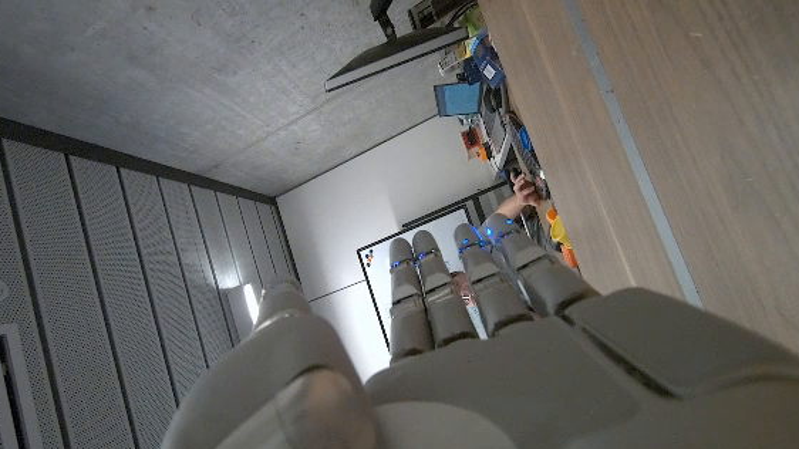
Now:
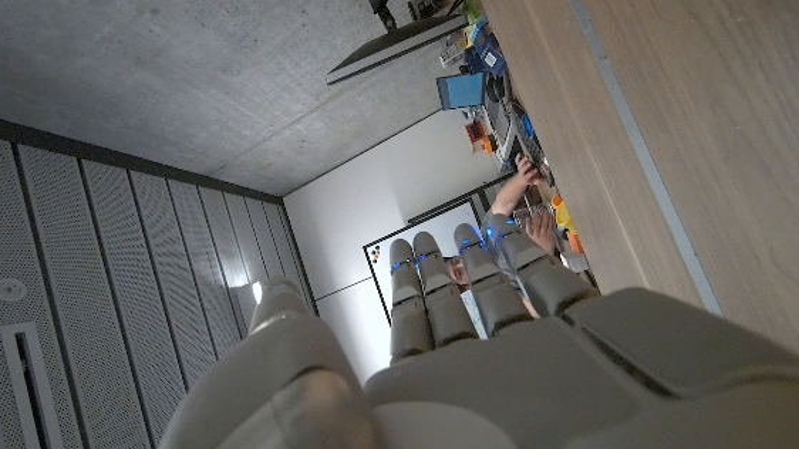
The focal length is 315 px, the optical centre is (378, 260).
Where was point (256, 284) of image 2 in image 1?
[248, 286]
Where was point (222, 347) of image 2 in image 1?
[211, 351]
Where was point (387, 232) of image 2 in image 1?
[381, 236]
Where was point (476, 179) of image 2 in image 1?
[471, 186]
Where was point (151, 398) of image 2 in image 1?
[137, 402]
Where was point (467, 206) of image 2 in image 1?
[461, 213]
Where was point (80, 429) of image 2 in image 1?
[62, 435]
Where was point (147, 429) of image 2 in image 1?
[131, 431]
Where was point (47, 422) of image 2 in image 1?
[28, 428]
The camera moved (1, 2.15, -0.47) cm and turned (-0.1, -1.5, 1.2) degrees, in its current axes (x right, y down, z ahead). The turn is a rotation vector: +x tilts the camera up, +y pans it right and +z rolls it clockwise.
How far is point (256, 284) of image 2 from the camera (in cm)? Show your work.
In image 1: (248, 286)
Lens distortion: small
With the camera's turn undone = (248, 286) rotated by (0.1, 1.5, -1.2) degrees = (258, 288)
Parallax in y = 288 − 284 = 4 px, too small to triangulate
Depth ≈ 209.6 cm
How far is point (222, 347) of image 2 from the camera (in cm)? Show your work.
In image 1: (211, 351)
Lens distortion: small
With the camera's turn undone = (211, 351) rotated by (0.1, 1.5, -1.2) degrees = (223, 353)
Parallax in y = 353 − 347 = 6 px, too small to triangulate
Depth ≈ 172.8 cm
